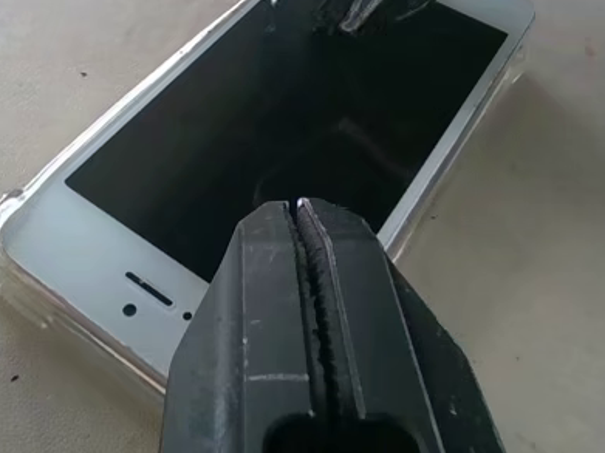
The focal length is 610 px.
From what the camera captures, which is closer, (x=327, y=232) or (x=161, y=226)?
(x=327, y=232)

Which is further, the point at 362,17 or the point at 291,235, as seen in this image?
the point at 362,17

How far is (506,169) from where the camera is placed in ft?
0.44

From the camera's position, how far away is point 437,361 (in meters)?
0.07

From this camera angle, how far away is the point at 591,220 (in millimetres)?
132

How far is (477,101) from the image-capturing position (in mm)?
140

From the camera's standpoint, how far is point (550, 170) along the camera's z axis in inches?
5.35

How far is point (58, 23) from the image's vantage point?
138 millimetres

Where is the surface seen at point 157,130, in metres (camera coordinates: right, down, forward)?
(-0.029, -0.019, 0.120)

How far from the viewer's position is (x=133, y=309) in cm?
9.6

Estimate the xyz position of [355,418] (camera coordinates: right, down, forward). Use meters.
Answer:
(0.005, 0.018, 0.059)

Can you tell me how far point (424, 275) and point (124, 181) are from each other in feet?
0.19

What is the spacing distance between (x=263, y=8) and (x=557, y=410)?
102mm

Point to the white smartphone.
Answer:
[270,124]

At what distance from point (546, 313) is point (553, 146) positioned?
0.135 ft

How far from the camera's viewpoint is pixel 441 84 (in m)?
0.14

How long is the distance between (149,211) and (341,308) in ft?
0.18

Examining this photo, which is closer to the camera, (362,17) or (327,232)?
(327,232)
